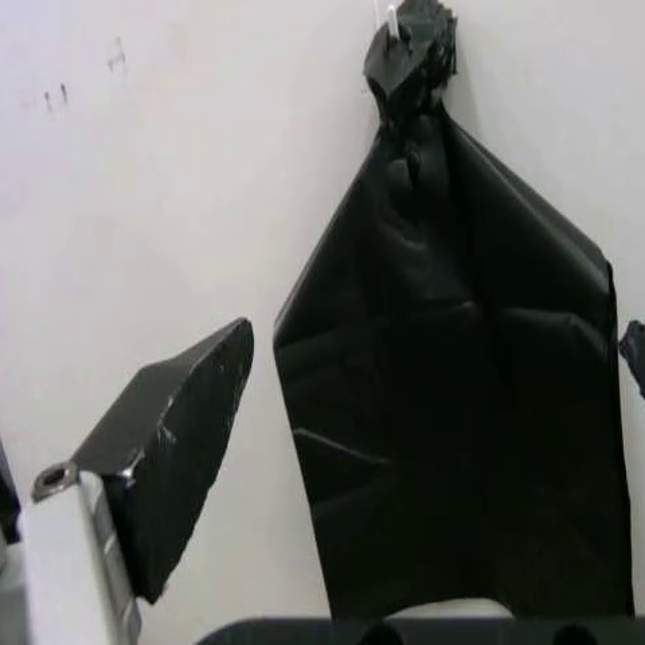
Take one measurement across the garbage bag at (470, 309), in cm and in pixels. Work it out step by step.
True size ≈ 27.2 cm
Opposite edges: (278, 322), (615, 300)
Size in pixels = sqrt((615 - 278)^2 + (322 - 300)^2) = 338 px
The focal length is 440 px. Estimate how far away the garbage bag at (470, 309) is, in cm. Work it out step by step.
Depth = focal length * true size / size in pixels = 440 * 27.2 / 338 = 35.4 cm
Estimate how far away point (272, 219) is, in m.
0.446
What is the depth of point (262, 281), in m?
0.466
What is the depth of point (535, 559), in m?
0.380
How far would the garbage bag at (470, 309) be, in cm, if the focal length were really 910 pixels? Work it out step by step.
Depth = focal length * true size / size in pixels = 910 * 27.2 / 338 = 73.2 cm
